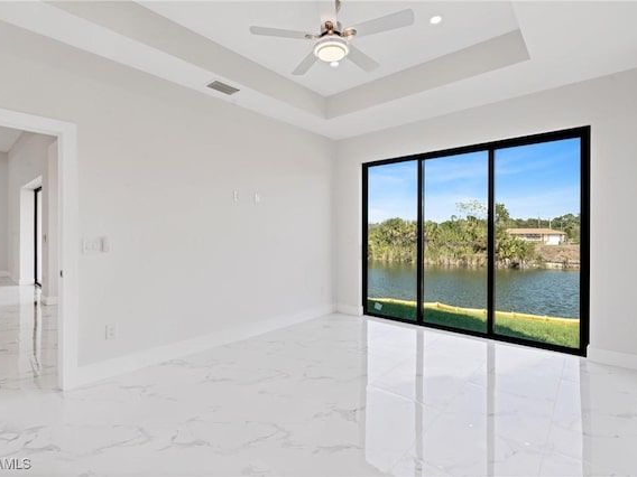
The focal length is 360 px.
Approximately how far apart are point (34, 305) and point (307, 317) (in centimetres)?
458

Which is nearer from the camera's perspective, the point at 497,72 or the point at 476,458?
the point at 476,458

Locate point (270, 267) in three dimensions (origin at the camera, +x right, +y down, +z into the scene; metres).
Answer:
(-0.62, 0.37, 4.70)

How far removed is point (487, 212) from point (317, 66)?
258cm

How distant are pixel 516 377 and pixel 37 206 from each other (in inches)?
385

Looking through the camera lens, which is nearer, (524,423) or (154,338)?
(524,423)

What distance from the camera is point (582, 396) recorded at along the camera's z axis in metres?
2.81

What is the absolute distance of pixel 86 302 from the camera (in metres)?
3.05

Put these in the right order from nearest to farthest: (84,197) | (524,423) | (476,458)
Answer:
(476,458) < (524,423) < (84,197)

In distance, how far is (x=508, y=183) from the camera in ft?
13.9

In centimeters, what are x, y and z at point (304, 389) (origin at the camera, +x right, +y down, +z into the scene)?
(-11, 121, 294)

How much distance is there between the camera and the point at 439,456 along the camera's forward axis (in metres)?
2.07

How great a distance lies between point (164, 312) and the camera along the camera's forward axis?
11.8ft

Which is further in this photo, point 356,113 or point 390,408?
point 356,113

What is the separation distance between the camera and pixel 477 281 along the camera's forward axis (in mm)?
4495

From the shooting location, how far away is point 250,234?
444 centimetres

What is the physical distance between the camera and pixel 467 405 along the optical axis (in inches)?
105

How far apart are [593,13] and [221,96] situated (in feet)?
10.8

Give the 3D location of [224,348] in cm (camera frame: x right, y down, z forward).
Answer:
(-102, 120, 395)

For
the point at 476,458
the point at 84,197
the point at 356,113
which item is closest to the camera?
the point at 476,458

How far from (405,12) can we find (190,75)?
2.14 m

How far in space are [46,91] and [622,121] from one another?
4.99m

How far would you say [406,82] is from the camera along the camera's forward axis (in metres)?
3.98
